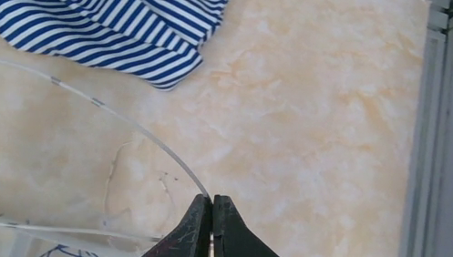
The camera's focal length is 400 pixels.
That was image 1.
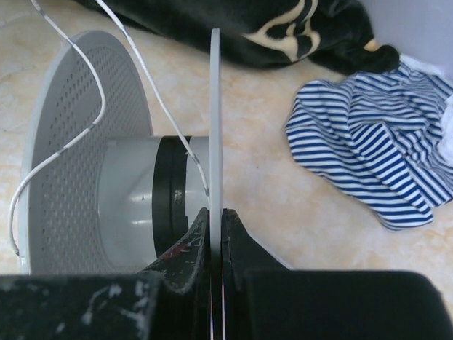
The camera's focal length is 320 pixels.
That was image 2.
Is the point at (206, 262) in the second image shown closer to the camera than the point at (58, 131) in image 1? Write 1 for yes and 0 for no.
1

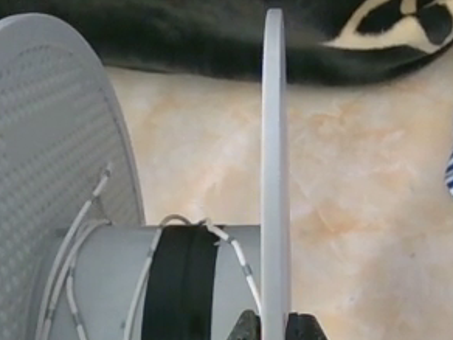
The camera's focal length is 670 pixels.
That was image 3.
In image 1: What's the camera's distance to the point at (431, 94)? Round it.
48cm

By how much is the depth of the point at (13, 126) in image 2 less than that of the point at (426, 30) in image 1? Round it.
7cm

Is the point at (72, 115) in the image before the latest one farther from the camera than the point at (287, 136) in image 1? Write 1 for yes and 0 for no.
0

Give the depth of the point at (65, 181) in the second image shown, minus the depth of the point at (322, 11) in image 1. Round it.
-34cm

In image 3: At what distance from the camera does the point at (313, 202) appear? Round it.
52cm

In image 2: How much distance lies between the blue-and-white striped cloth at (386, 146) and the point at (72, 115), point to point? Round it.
35cm

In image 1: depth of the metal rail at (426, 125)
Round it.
47cm

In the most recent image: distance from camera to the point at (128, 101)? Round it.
64cm

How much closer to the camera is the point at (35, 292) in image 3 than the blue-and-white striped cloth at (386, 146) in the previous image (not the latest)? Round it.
21cm

